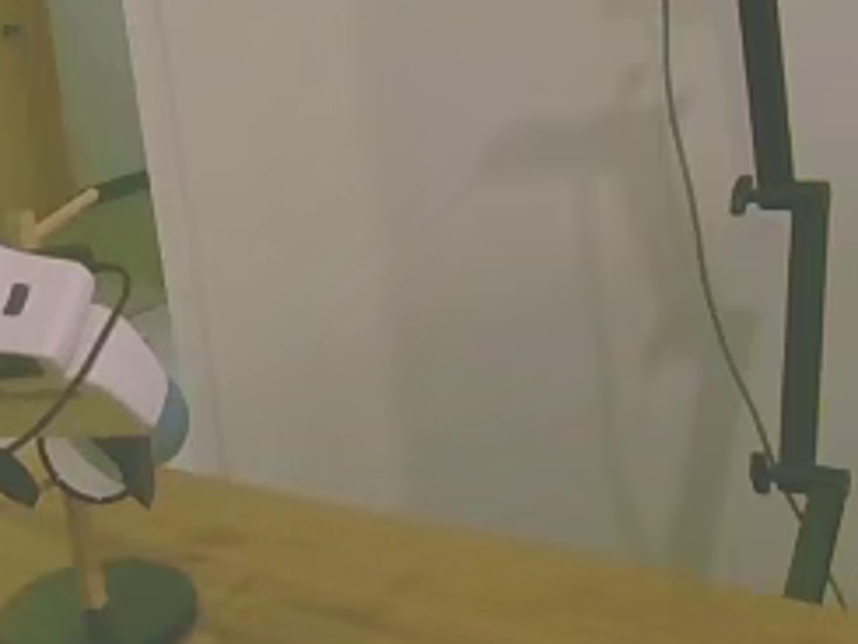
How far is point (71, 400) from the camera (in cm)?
76.2
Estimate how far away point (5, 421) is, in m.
0.797
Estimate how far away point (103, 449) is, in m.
0.812
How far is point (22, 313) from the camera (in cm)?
72.2
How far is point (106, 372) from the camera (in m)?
0.733
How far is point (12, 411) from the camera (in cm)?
78.6
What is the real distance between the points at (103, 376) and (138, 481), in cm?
12.9
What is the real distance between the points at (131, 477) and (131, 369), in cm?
10.9
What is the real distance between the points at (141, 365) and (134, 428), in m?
0.038
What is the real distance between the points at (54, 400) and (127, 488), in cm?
10.3
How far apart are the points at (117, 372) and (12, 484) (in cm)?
18.0
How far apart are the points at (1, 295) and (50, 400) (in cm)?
7.3
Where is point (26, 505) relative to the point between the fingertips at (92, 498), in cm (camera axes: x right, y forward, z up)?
-4.4, 0.5, -0.5
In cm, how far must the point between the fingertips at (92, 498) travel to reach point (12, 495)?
5.2
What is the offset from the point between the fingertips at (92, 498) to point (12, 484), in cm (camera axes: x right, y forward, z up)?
-5.0, -1.0, 1.0
